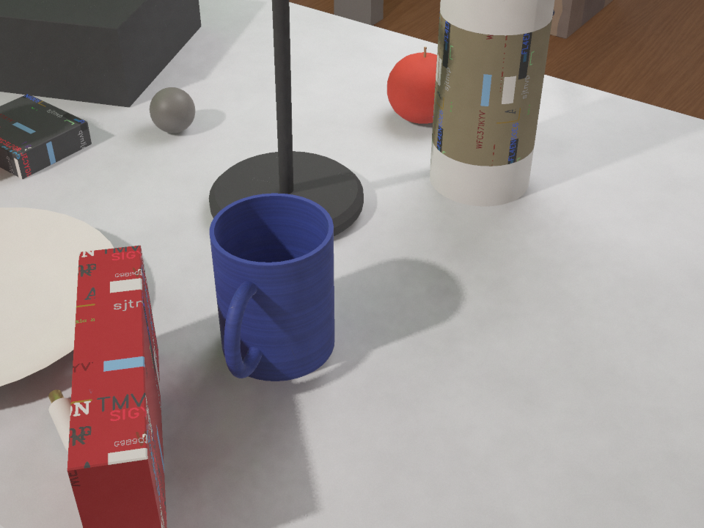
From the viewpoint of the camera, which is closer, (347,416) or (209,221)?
(347,416)

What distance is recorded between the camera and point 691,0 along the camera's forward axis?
3345 mm

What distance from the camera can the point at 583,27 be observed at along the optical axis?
315.7 centimetres

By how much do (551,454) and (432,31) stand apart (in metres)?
2.698

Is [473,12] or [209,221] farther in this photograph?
[209,221]

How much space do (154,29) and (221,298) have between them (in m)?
0.456

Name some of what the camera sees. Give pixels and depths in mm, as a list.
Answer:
- mug [275, 290]: 585 mm

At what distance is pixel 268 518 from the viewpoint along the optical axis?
544 mm

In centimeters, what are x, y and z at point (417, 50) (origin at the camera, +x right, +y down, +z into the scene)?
(7.3, -23.8, 104.2)

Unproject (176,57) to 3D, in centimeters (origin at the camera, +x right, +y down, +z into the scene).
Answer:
(-19.2, -22.6, 102.6)

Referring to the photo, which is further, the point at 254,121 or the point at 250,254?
the point at 254,121

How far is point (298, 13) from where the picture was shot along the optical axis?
1.121 m

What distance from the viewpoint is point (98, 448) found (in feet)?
1.530

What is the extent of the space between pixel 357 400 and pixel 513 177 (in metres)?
0.270

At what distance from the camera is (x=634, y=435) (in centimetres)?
59.6

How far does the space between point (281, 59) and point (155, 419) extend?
0.273 metres

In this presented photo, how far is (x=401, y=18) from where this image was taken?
3210 millimetres

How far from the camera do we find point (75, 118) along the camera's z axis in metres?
0.866
